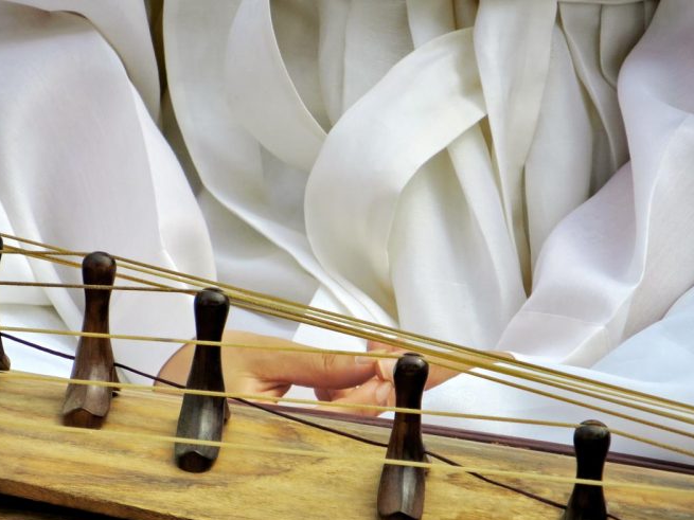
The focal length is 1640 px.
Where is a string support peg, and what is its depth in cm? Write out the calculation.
Pixel: (203, 379)
Opposite edges: (195, 470), (214, 288)
Size in pixels = sqrt((214 - 195)^2 + (470 - 288)^2) = 183 px
Actual size: about 6.7 cm
Depth = focal length * actual size / size in pixels = 1640 * 6.7 / 183 = 60.0 cm
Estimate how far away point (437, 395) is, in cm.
73.5
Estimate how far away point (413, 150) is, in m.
0.85
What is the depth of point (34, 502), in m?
0.60
